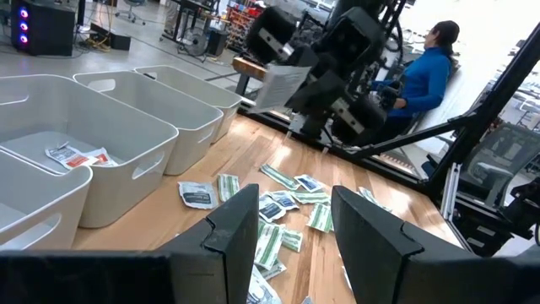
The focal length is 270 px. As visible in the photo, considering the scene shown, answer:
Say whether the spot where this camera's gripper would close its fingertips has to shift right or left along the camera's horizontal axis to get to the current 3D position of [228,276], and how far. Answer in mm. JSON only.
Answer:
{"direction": "left", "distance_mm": 20}

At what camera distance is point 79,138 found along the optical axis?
397 millimetres

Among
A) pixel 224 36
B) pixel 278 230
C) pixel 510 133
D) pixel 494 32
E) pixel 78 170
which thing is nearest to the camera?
pixel 78 170

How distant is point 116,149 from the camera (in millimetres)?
390

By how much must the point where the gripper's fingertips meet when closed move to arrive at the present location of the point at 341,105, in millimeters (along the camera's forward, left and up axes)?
(213, -71, 79)

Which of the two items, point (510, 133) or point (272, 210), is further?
point (510, 133)

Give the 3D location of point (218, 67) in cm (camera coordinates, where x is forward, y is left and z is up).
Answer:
(361.3, 70.9, 117.0)

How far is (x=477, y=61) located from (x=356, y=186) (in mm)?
3372

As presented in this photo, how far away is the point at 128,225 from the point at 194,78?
391 mm

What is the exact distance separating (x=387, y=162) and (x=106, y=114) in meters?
0.662

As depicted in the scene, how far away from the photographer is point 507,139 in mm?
1343

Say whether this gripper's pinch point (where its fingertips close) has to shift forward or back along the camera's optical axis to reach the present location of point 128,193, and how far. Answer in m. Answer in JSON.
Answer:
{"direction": "forward", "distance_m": 0.182}

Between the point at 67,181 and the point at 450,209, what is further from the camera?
the point at 450,209

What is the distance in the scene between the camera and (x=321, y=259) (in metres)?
0.358

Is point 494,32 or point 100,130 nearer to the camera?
point 100,130

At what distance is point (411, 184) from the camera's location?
72.0 cm

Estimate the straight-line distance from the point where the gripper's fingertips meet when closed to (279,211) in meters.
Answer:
0.314

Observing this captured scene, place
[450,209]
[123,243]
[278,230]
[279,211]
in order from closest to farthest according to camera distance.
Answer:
[123,243] → [278,230] → [279,211] → [450,209]

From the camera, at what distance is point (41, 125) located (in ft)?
1.213

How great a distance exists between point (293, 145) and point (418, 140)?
323 mm

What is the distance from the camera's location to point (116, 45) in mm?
3176

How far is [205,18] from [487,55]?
133.93 inches

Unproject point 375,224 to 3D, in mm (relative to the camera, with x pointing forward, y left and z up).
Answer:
(73, -28, -18)

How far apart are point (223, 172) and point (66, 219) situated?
0.854ft

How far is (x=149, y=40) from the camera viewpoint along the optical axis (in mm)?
3787

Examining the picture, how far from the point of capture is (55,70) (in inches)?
87.10

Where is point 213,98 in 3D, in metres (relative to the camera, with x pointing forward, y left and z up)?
(0.597, 0.128, 0.127)
